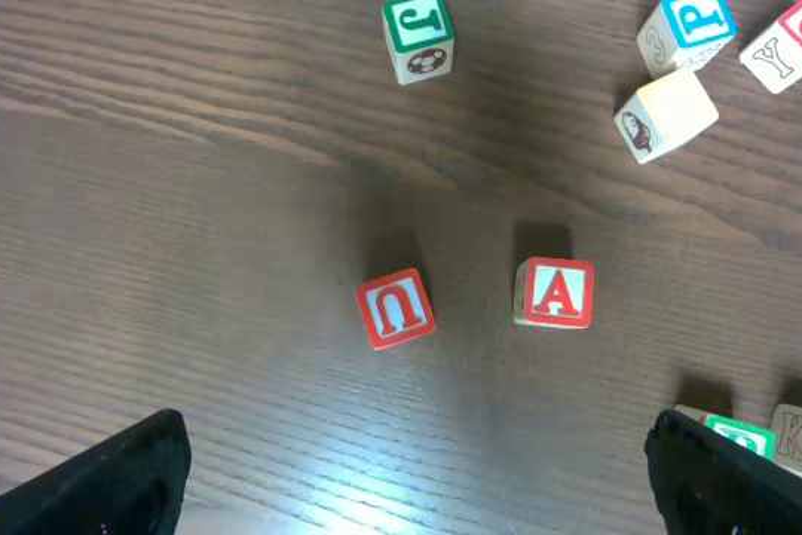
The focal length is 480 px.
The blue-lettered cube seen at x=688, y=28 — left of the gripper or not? No
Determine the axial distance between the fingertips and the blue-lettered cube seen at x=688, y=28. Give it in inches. About 7.5 in
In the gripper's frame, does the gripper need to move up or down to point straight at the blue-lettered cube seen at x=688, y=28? Up
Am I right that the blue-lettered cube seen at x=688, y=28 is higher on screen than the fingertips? Yes
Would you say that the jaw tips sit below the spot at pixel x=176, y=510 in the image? No
